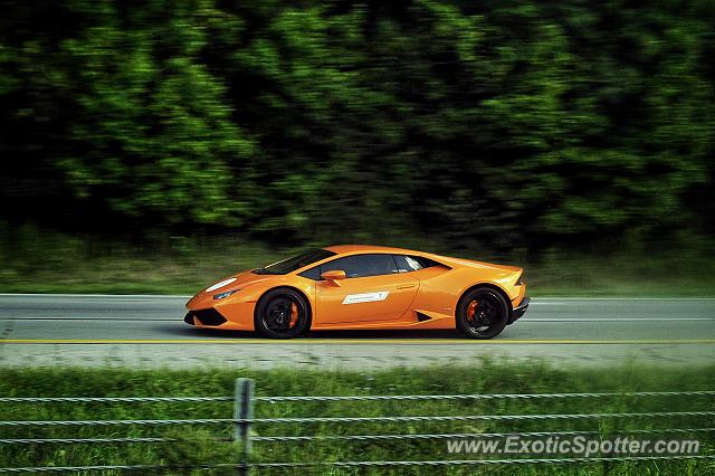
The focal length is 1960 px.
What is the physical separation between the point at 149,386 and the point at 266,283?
6171 millimetres

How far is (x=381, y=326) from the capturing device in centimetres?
2462

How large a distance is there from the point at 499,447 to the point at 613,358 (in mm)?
9259

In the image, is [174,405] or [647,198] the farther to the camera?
[647,198]

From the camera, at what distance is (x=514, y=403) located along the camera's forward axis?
1644cm

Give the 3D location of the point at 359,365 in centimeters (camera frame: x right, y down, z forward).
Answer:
(2, 137, 2091)

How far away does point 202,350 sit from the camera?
2261 centimetres

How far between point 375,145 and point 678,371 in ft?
88.4

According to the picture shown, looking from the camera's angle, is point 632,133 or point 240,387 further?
point 632,133

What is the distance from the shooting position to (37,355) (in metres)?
21.5

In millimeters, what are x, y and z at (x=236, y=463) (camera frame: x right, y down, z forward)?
(-792, 1471, 12797)

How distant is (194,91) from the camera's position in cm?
4162

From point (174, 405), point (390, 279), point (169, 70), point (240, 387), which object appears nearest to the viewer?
point (240, 387)

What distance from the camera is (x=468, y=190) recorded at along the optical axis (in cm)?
4637

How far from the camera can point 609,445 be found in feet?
44.9

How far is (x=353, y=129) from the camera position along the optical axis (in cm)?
4547

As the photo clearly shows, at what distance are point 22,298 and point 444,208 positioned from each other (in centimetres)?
1547

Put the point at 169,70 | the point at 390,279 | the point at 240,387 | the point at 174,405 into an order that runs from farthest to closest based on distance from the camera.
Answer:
the point at 169,70
the point at 390,279
the point at 174,405
the point at 240,387

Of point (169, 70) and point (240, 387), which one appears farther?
point (169, 70)

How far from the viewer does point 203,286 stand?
3809cm

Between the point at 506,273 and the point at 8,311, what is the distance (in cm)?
819

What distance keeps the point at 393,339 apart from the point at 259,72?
64.2 ft

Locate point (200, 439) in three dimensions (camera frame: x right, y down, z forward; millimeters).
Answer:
(-1129, 1450, 14086)
